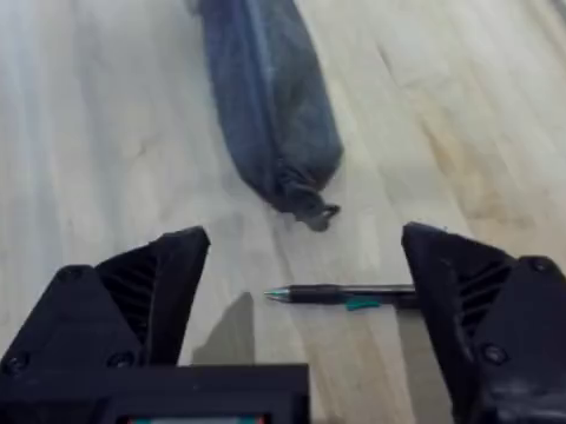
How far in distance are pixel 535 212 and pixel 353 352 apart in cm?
16.5

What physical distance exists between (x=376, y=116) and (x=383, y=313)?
153 millimetres

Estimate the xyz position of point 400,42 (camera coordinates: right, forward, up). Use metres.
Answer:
(0.100, 0.360, 0.144)

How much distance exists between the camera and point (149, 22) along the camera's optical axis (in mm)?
385

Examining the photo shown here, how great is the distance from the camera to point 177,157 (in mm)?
337

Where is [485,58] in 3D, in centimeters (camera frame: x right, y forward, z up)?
(16.8, 34.9, 12.8)

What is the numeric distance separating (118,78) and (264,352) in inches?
10.00

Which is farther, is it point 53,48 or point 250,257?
point 53,48

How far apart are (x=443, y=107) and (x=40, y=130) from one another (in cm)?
32.3

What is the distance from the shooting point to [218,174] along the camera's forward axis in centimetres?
33.0

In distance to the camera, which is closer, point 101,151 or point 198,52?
point 101,151

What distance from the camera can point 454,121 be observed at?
1.085 ft

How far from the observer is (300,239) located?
308 mm

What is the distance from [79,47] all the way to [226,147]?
16.8 centimetres

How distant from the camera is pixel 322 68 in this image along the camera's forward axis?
0.36 m

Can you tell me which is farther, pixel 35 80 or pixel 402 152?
pixel 35 80

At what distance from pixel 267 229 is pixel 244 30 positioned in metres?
0.13

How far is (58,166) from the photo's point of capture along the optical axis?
0.34 metres

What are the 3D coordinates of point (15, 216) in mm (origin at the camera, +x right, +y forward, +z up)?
(-199, 330, -3)

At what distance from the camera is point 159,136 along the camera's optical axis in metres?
0.34

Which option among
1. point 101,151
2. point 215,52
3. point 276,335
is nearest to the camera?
point 276,335

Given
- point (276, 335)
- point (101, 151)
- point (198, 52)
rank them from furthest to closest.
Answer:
point (198, 52) → point (101, 151) → point (276, 335)

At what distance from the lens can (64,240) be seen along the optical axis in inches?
12.64
